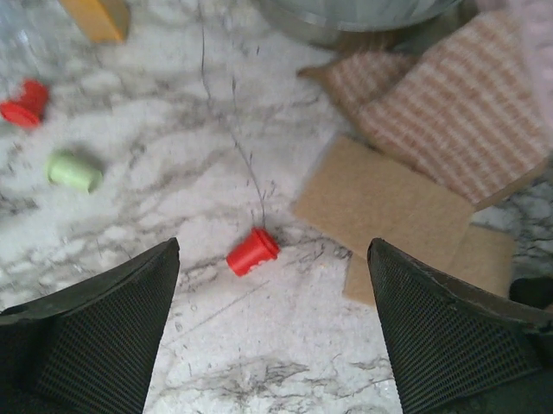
deeper of the point at 511,369 and the point at 85,20 = The point at 85,20.
closer: the point at 452,372 or the striped cloth @ 449,112 = The point at 452,372.
the point at 325,43 vs the red capsule @ 253,252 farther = The point at 325,43.
Distance (the point at 85,20, the striped cloth @ 449,112) = 36.8 centimetres.
farther object (the point at 336,128 | the point at 409,99) = The point at 336,128.
the point at 249,38 depth (from camera) = 38.2 centimetres.
